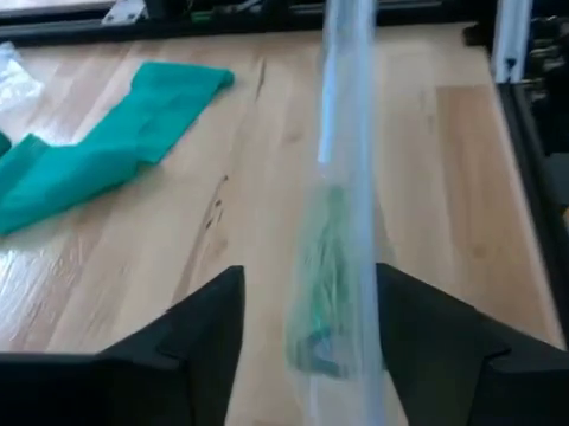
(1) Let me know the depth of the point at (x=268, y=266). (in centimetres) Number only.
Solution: 27.4
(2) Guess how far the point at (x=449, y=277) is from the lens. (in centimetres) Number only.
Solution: 25.4
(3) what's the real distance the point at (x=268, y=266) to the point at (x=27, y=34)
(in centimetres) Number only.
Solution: 50.3
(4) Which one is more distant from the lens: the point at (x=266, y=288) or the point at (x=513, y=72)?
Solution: point at (x=513, y=72)
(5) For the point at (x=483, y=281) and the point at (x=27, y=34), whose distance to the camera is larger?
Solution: point at (x=27, y=34)
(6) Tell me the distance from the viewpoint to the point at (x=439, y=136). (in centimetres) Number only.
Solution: 32.8
